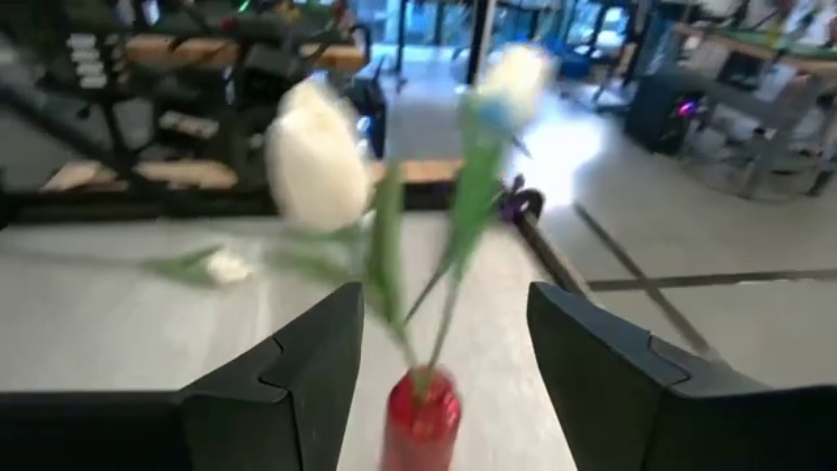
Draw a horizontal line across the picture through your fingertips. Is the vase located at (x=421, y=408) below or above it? The vase located at (x=421, y=408) appears below the fingertips in the picture.
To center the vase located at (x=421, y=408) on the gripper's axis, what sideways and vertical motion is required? It's 0.7cm left and 14.1cm down in the gripper's frame.
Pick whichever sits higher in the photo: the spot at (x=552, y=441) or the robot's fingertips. In the photo, the robot's fingertips appear higher than the spot at (x=552, y=441).
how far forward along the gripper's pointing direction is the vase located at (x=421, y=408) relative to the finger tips I'd say 11.2cm.
